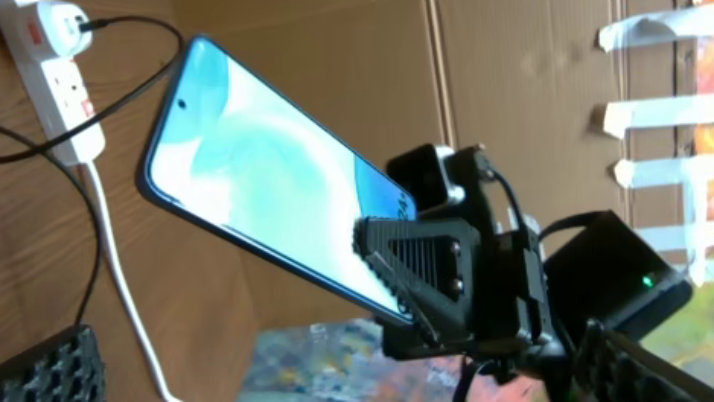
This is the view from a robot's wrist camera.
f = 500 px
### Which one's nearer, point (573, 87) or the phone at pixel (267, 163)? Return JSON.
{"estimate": "phone at pixel (267, 163)"}

